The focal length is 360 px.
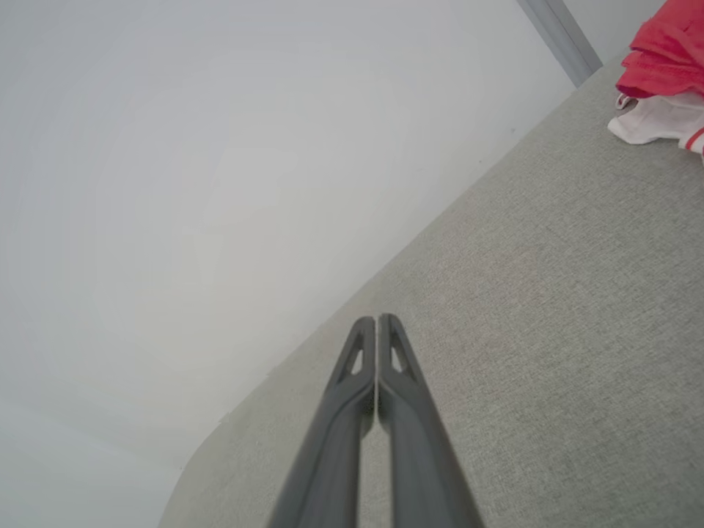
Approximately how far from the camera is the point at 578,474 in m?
0.16

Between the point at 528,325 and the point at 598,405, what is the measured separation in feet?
0.20

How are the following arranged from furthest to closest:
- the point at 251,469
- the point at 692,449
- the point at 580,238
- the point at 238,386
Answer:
the point at 238,386 → the point at 251,469 → the point at 580,238 → the point at 692,449

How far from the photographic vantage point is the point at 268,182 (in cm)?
60.9

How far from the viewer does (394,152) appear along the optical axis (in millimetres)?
590

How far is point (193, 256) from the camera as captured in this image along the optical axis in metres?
0.68

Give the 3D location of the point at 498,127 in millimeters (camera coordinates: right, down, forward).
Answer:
(235, -220, 571)

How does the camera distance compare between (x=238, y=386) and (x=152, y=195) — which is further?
(x=238, y=386)

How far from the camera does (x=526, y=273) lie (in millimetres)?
248

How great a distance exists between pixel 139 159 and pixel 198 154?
0.09m

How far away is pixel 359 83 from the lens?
0.54 metres

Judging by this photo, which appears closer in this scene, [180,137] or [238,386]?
[180,137]

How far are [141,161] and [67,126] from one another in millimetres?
111

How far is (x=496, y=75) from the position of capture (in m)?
0.54

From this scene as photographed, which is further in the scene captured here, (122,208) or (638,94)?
(122,208)

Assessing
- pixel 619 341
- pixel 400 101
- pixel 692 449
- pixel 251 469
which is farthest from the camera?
pixel 400 101

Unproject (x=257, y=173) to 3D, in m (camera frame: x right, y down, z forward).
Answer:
(-0.156, -0.149, 0.601)

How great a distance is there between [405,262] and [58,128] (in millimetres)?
563

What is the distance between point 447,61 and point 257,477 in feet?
1.95

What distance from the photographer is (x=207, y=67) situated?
0.52 m

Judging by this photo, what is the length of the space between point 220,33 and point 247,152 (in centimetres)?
16.5

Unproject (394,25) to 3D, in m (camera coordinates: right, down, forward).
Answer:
(0.059, -0.336, 0.501)

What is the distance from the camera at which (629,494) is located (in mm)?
141
